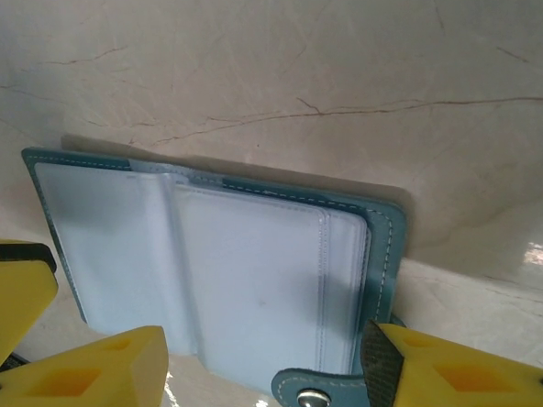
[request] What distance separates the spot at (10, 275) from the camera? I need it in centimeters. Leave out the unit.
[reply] 12.0
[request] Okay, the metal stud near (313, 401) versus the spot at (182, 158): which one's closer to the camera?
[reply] metal stud near (313, 401)
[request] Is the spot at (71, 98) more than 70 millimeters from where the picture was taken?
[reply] yes
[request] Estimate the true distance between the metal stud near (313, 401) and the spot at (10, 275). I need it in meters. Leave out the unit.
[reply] 0.108
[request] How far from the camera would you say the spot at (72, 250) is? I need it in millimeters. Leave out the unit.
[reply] 163
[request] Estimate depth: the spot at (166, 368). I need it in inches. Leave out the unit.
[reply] 3.7
